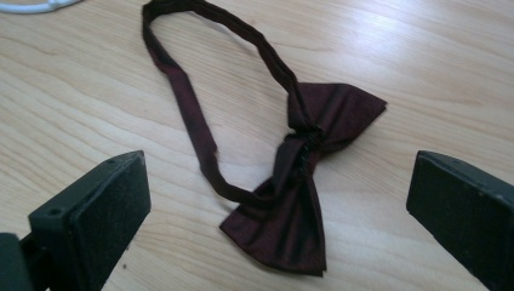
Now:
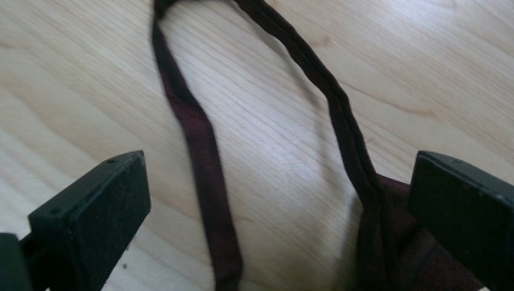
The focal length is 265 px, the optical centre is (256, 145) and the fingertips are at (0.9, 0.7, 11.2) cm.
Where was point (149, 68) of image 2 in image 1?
[143, 52]
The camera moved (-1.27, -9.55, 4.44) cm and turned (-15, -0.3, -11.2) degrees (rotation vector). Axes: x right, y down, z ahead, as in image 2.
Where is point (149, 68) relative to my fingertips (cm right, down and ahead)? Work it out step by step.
Match in image 1: (143, 52)
Lens distortion: small
With the camera's turn undone = (143, 52) rotated by (15, 0.3, 11.2) degrees = (158, -60)
Parallax in y = -60 − 68 = -128 px
Pixels from centre = -60 − 145 = -205 px
Depth = (focal length × move down − pixels from centre × move ahead) ÷ parallax = (265 × (-9.55) − (-205) × 4.44) ÷ (-128) = (-2530.75 − (-910.2)) ÷ (-128) = -1620.55 ÷ (-128) = 12.7 cm
Right of the camera = (x − centre x) × depth ÷ focal length = (149 − 256) × 12.7 ÷ 265 = -5.1 cm
Down from the camera = (y − centre y) × depth ÷ focal length = (68 − 145) × 12.7 ÷ 265 = -3.7 cm
Offset = (right, down, depth) − fingertips = (-5.1, -3.7, 12.7) − (0.9, 0.7, 11.2) = (-6.0, -4.4, 1.5) cm
Between the fingers? no
